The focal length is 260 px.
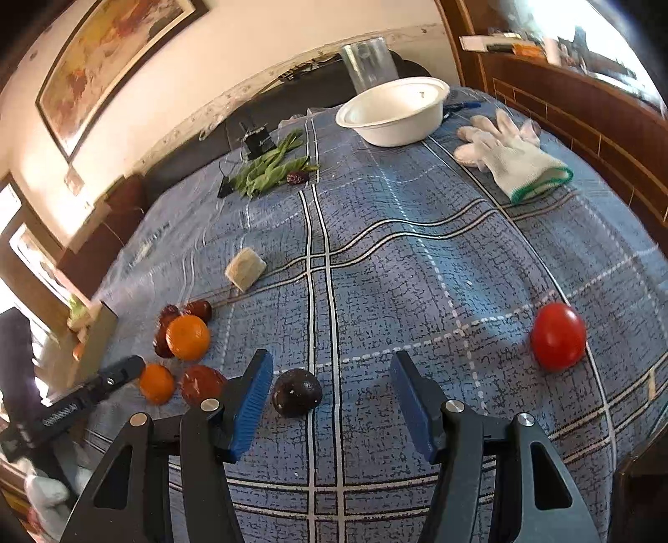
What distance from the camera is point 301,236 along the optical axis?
0.721ft

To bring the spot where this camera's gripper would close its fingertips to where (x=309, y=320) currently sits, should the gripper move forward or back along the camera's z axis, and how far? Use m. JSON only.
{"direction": "forward", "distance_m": 0.035}

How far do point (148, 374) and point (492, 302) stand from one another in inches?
9.61

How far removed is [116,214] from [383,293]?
1.920 metres

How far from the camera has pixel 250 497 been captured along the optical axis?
10.1cm

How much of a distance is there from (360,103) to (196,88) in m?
1.516

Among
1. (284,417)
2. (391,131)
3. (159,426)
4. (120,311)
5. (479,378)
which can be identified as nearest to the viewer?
(159,426)

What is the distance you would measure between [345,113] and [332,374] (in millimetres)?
317

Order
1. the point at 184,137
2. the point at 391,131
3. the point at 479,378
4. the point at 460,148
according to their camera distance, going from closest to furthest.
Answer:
1. the point at 479,378
2. the point at 460,148
3. the point at 391,131
4. the point at 184,137

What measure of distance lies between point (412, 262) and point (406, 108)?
27.7 cm

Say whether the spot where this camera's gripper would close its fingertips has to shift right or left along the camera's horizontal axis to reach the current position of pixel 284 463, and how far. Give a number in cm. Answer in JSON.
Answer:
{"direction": "left", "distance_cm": 2.5}

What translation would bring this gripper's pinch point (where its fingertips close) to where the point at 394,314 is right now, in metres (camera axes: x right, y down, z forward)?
(0.036, -0.022, 0.014)

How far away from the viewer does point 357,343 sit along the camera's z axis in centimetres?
14.2

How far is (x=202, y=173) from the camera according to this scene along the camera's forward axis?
0.584m

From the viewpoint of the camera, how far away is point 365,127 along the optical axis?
242 mm

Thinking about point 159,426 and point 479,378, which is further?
point 479,378

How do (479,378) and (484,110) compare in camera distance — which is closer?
(479,378)

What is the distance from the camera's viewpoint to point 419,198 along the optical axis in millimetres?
191

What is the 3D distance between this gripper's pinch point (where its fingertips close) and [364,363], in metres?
0.018

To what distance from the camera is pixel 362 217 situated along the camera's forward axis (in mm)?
195

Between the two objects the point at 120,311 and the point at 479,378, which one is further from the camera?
the point at 120,311

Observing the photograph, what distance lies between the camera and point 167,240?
0.384 metres

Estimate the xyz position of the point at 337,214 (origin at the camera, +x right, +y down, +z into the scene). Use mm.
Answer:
(6, -62, 211)

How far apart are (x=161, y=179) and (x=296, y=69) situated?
43.22 inches

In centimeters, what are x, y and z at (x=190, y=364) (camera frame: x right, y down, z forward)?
(-11.4, 6.2, 18.1)

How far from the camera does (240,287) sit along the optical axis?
20.0 centimetres

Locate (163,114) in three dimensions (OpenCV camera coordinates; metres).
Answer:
(-1.131, -1.176, 1.162)
